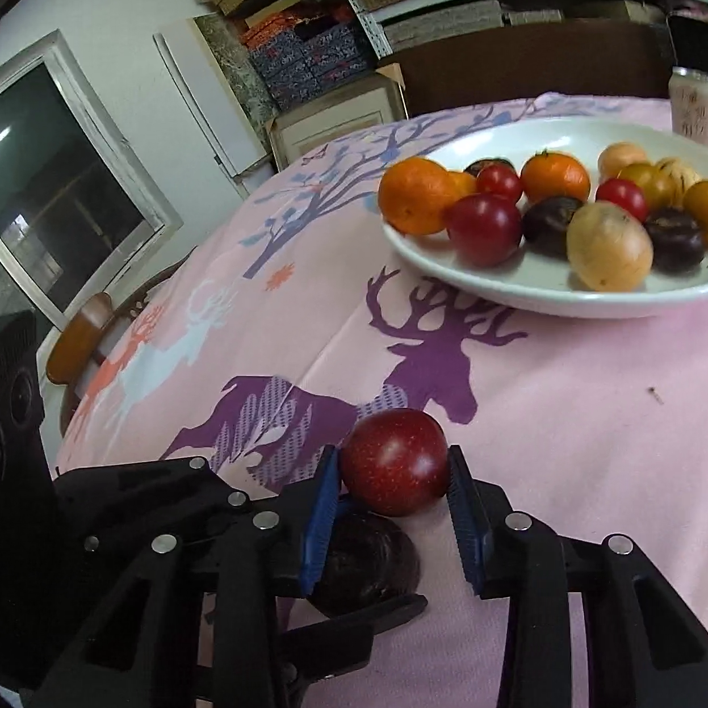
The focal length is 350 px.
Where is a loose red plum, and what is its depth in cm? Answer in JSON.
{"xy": [395, 463], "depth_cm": 10.4}
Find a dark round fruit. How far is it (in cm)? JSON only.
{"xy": [367, 565], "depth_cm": 9.8}
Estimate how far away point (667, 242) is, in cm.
12.2
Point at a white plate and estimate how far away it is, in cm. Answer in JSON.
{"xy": [574, 306], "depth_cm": 11.9}
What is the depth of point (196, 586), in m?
0.06
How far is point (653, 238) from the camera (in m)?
0.13
